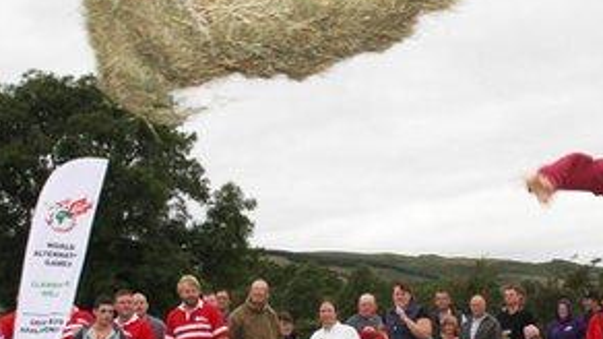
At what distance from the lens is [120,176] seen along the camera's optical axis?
43.2 metres

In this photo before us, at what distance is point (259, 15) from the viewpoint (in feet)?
22.5

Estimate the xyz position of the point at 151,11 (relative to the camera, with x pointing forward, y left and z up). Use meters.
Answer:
(7.18, 0.76, 0.80)

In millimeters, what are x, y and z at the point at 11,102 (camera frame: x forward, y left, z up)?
(44272, 9068, 2095)

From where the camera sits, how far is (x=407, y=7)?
272 inches

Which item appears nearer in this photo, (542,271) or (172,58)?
(172,58)

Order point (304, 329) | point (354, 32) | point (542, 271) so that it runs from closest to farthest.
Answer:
point (354, 32) < point (304, 329) < point (542, 271)

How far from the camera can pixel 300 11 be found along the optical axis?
6.85 meters

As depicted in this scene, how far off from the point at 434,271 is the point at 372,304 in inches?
2056

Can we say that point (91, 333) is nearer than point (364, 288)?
Yes

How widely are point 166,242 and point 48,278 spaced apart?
34.7 m

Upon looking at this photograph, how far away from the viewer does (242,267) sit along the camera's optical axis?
50164 mm

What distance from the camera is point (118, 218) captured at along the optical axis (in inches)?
1760

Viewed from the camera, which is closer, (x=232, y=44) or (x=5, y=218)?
(x=232, y=44)

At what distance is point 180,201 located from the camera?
4835cm

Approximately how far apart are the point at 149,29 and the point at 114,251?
38.1 meters

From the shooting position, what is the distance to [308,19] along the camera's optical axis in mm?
6852

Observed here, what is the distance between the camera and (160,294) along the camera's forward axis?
148ft

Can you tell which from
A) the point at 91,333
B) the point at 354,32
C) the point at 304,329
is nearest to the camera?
the point at 354,32

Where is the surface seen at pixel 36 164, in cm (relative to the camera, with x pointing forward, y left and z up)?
(4435, 832, 16)

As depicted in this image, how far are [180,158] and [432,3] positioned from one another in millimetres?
40928

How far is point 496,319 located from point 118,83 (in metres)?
9.09

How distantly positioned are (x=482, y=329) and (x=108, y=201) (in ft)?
98.8
